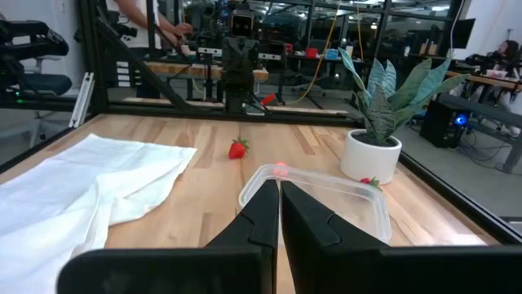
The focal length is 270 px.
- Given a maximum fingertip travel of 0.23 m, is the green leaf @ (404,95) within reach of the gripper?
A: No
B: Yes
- A
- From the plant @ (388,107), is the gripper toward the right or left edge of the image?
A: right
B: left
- B
